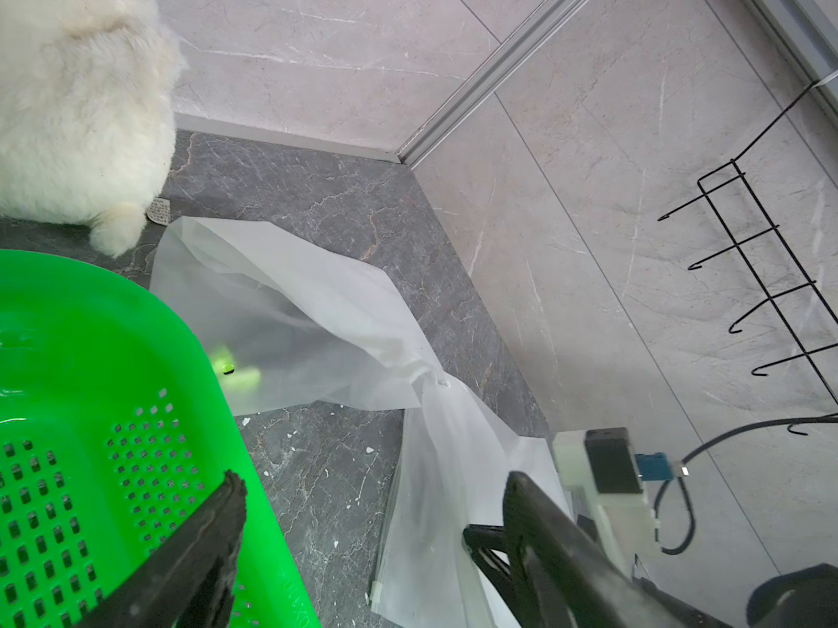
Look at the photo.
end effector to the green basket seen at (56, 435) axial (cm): 7.6
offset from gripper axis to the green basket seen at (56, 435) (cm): left: 17.1, down: 5.8
